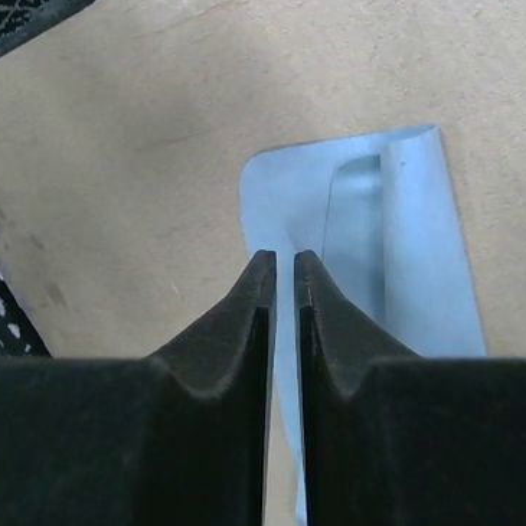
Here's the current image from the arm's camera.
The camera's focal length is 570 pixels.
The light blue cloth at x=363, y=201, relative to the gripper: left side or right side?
Right.
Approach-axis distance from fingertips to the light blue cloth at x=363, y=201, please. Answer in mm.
Around 17 mm.
